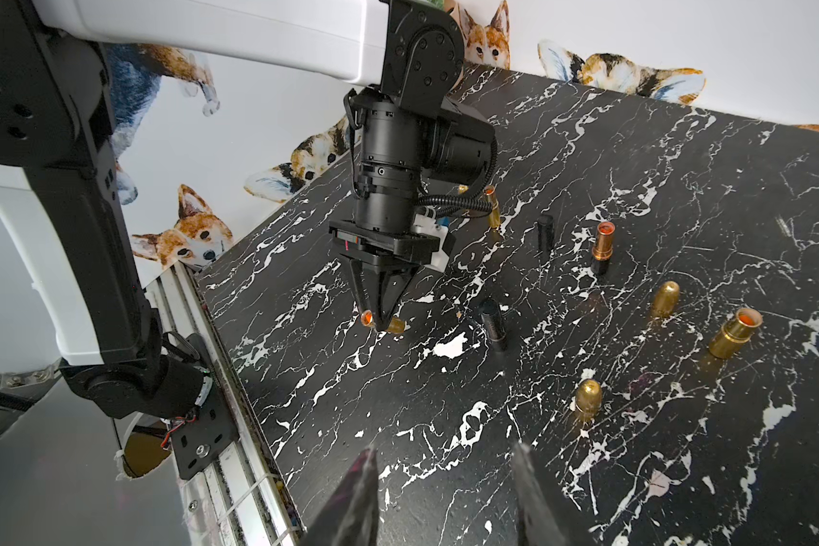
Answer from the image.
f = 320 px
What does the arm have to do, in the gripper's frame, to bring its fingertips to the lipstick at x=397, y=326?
Left: 5.7 centimeters, down: 11.2 centimeters and forward: 23.0 centimeters
